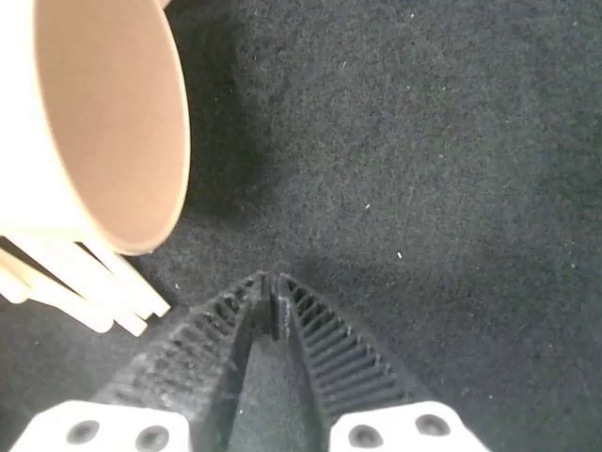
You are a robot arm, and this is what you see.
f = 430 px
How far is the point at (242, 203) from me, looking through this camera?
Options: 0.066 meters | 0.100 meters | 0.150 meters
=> 0.150 meters
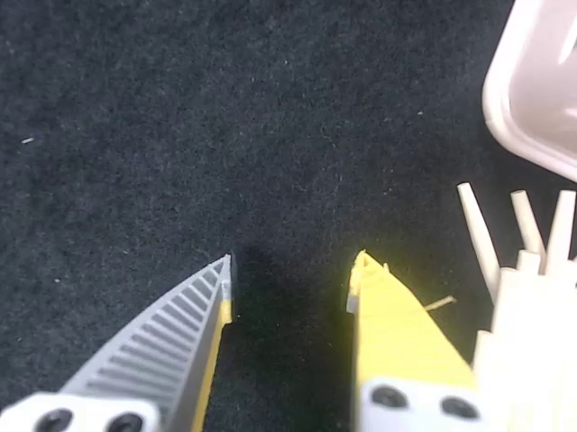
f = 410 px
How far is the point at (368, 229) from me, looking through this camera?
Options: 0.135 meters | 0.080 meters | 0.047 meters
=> 0.135 meters
